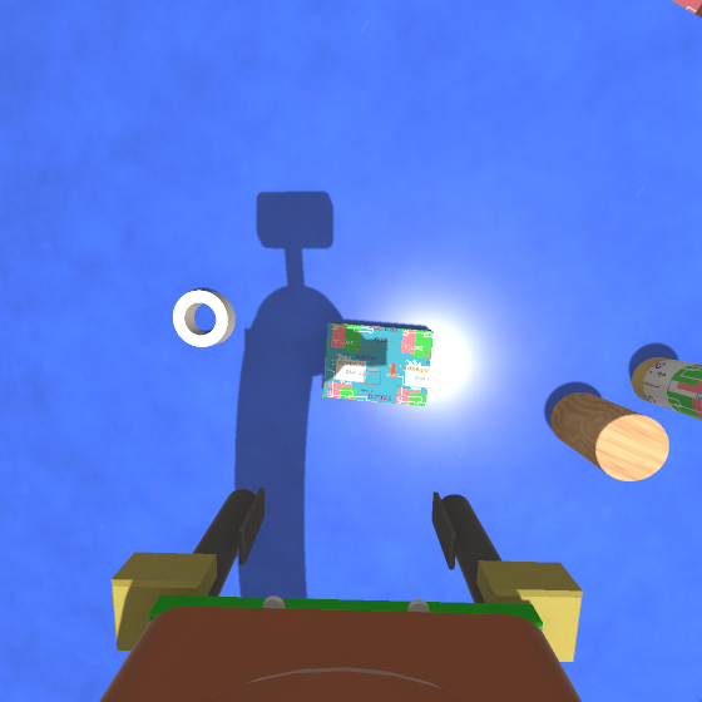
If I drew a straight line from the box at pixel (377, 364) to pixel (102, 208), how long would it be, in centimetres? 32.0cm
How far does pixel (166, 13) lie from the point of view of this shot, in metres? 0.334m
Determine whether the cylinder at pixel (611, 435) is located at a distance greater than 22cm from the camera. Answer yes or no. yes
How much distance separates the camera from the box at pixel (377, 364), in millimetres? 336mm
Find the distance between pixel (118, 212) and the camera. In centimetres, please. 36.0cm
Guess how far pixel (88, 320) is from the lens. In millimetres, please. 377mm
